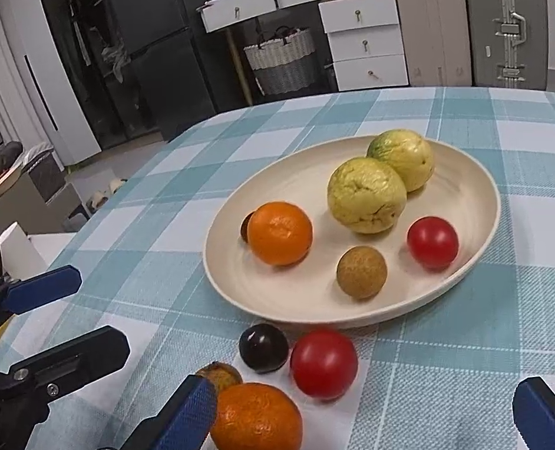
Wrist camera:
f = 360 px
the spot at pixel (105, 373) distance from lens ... 0.130 m
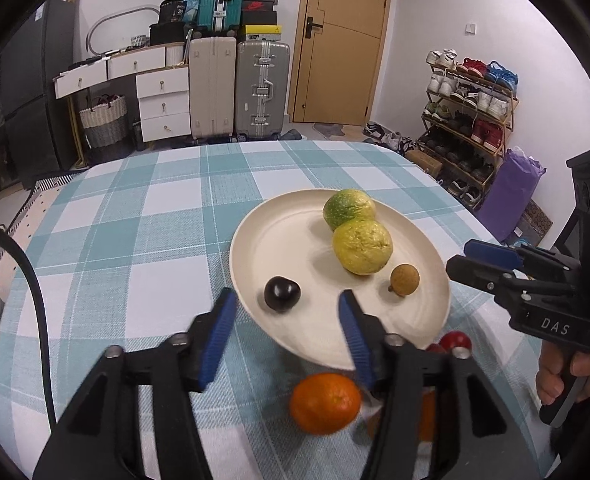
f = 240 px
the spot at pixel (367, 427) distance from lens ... 0.111 m
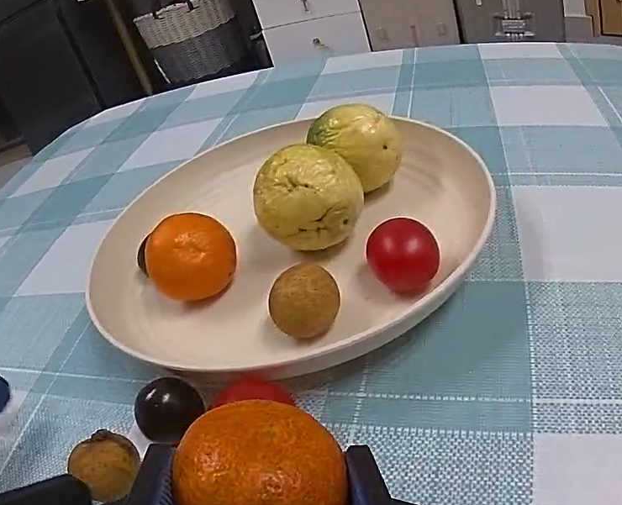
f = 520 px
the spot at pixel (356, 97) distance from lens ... 0.405 m
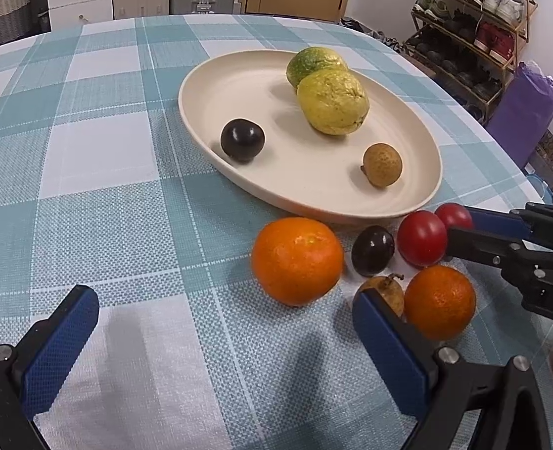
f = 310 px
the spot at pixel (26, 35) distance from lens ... 0.924 m
